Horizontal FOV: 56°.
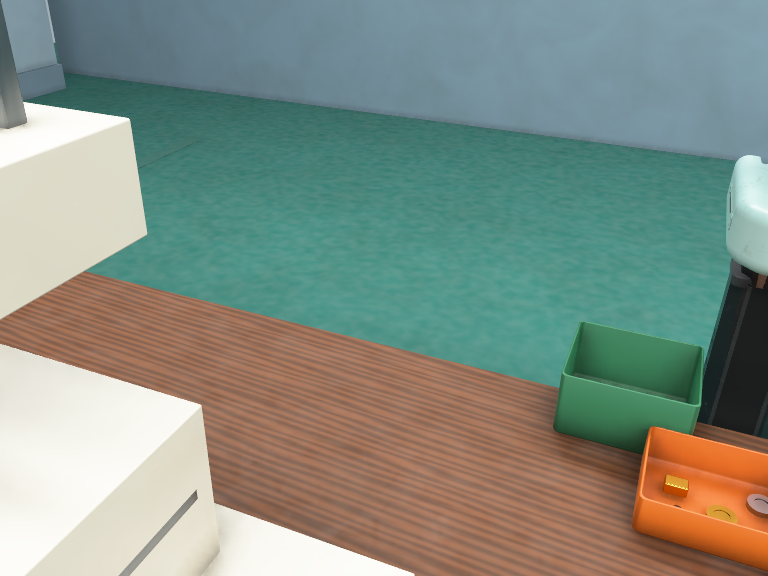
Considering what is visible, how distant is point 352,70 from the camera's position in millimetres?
4943

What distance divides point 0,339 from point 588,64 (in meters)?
3.97

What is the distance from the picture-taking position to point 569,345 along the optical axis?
2481 mm

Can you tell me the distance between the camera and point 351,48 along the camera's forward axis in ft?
16.00

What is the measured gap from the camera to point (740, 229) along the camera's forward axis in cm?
87.5

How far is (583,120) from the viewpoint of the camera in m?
4.49

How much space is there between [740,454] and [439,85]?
13.781 ft

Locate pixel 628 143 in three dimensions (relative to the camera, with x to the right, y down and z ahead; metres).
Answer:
(1.496, -0.884, 4.444)

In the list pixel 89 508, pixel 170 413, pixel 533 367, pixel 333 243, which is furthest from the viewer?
pixel 333 243

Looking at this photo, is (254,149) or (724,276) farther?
(254,149)

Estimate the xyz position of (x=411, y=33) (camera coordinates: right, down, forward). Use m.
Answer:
(0.177, -1.637, 4.671)

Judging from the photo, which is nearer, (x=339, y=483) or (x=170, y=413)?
(x=170, y=413)

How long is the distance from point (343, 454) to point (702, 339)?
6.607ft

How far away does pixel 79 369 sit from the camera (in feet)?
2.14

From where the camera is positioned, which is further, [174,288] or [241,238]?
[241,238]

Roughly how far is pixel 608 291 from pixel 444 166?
152.8 centimetres

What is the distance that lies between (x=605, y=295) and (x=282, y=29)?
3258 millimetres

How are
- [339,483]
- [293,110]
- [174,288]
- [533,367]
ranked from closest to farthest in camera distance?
[339,483], [533,367], [174,288], [293,110]

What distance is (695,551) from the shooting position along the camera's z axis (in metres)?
0.76

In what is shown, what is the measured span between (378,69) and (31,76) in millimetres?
2491

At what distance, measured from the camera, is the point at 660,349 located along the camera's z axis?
0.97 meters

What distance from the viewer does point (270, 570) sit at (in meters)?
0.68

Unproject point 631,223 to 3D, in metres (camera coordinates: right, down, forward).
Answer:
(1.163, -0.303, 3.413)
